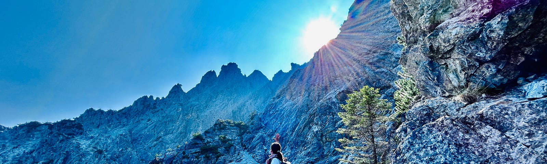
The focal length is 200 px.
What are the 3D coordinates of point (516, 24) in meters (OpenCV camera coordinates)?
(11.68, -2.79, 9.55)

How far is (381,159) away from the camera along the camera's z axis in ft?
56.6

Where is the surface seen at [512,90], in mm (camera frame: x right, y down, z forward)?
(11291, 380, 9375)

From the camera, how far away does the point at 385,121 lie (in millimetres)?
21828

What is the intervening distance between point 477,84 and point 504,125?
3.89m

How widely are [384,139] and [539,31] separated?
12631 mm

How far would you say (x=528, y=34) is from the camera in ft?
31.5

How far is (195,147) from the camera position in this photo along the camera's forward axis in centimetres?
6238

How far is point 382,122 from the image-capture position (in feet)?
68.1

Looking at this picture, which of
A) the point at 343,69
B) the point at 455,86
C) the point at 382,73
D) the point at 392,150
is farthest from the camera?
the point at 343,69

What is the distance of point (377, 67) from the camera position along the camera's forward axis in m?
61.7

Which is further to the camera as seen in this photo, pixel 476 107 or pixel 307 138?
pixel 307 138

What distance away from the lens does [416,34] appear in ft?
55.4

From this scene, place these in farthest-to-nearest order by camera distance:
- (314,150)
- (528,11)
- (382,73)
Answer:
(382,73) > (314,150) > (528,11)

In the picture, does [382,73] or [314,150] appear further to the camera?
[382,73]

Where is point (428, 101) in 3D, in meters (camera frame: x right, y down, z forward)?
(9.85, 1.23, 12.59)

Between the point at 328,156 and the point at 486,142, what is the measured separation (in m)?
38.7

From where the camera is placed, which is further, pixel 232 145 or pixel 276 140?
pixel 232 145

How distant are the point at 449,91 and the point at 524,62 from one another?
3.87m

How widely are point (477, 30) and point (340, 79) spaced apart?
5863 centimetres

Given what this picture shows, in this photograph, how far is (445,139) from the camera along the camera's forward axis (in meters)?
9.38

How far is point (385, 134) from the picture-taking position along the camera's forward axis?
65.4ft

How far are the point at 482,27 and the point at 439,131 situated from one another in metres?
6.28
